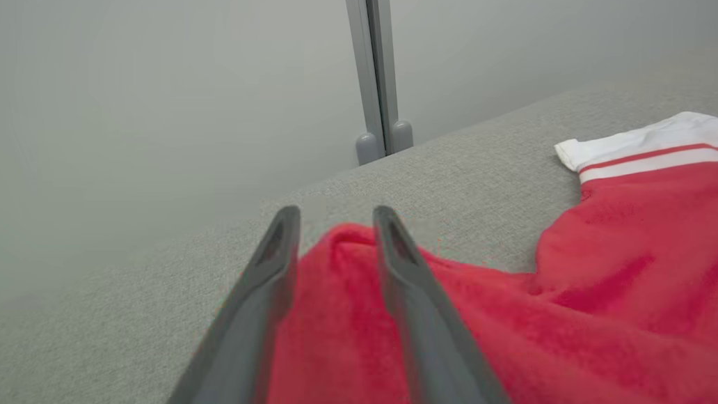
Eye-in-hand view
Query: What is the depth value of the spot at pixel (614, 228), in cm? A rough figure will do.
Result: Close to 20 centimeters.
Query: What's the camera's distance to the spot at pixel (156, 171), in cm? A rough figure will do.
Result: That's 51 centimeters.
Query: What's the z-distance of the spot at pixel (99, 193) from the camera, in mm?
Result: The spot at pixel (99, 193) sits about 507 millimeters away.
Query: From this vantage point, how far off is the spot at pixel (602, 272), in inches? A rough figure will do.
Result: 7 inches or so.
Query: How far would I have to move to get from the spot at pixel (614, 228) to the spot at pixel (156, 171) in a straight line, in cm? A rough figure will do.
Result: The distance is about 57 centimeters.
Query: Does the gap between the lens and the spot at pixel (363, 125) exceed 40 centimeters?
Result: yes
